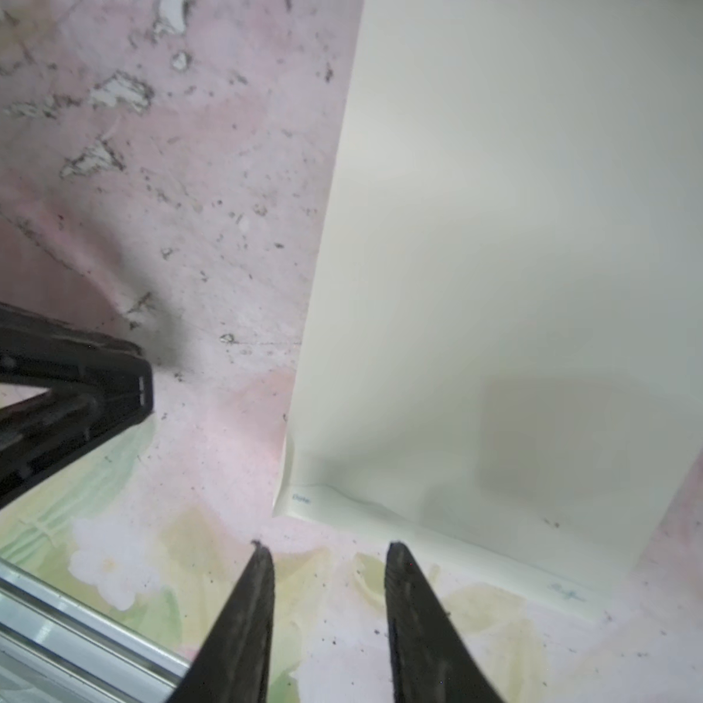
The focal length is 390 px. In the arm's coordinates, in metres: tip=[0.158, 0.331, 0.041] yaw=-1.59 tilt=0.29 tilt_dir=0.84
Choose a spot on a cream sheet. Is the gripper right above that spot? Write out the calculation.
Cream sheet: at (566, 206)
Going straight down, the gripper lands at: (348, 492)
Offset right in the image ≈ 0.048 m
Offset up in the image ≈ 0.078 m
Image right, in the arm's axes = (cos(yaw), sin(yaw)) = (cos(-1.59), sin(-1.59)) = (-0.019, -1.000)
Image up, in the arm's axes = (-sin(yaw), cos(yaw)) = (1.000, -0.019)
Move = offset right · image right + offset up · image up = 0.048 · (-0.019, -1.000) + 0.078 · (1.000, -0.019) = (0.077, -0.049) m
New position = tip + move = (0.158, 0.331) + (0.077, -0.049) = (0.235, 0.282) m
Distance to move = √(0.077² + (-0.049)²) = 0.091 m
Lined up (within 0.02 m)? 0.091 ≥ 0.02, so no
